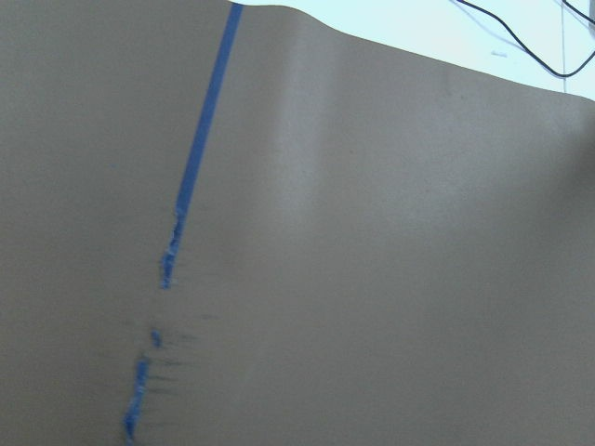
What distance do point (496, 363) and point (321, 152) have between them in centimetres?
21.9

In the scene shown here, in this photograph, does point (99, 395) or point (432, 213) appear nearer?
point (99, 395)

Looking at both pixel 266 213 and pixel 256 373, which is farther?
pixel 266 213

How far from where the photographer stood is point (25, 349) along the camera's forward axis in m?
0.293

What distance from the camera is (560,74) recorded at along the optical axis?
0.589 metres

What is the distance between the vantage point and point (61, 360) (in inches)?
11.55

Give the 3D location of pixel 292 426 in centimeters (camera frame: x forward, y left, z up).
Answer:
(30.0, 0.4, -13.9)

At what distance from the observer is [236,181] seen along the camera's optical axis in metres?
0.351

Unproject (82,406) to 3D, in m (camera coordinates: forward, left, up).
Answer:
(0.287, 0.143, -0.120)

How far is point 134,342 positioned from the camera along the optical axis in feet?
0.992

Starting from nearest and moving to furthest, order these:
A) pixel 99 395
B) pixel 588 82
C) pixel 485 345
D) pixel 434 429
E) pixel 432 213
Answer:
pixel 99 395
pixel 434 429
pixel 485 345
pixel 432 213
pixel 588 82

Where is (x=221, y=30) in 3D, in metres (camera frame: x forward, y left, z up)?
(0.398, 0.070, 0.180)

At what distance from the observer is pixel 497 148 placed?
39.7cm

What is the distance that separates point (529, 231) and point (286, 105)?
0.238m

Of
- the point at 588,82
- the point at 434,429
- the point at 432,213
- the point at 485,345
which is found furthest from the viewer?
the point at 588,82

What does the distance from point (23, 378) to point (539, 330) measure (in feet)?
1.255

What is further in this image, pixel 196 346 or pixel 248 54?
pixel 248 54

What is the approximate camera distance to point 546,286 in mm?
360

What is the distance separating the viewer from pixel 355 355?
1.054 ft

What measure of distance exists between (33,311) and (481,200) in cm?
36.2

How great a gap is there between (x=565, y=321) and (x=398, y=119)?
0.723 ft

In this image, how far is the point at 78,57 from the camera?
36.9cm

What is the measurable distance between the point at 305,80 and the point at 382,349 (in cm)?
24.1
